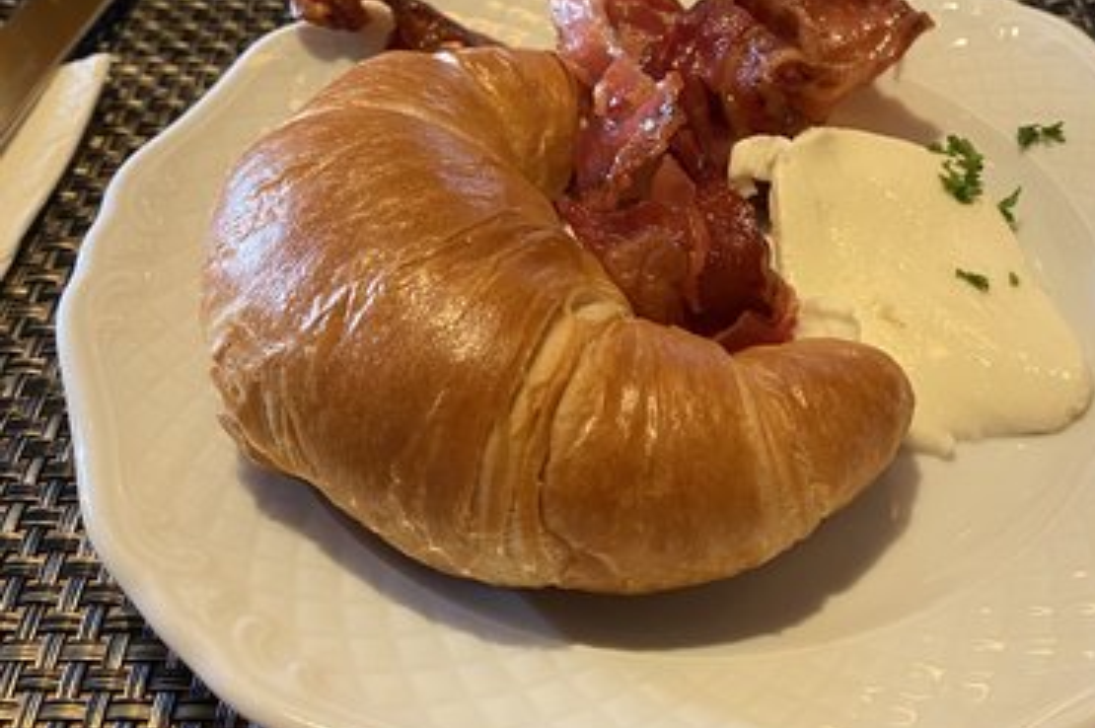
whether the spot at (498, 451) is farther from the viewer than the spot at (910, 241)
(Y/N) -> N
Depth reading at the cream cheese portion in mm? A rough figure will do. Spell it out. -> four hundred thirty millimetres
Depth to the spot at (951, 51), please. (Unit: mm) A rough figure will do. Spell it out. -> four hundred eighty-nine millimetres
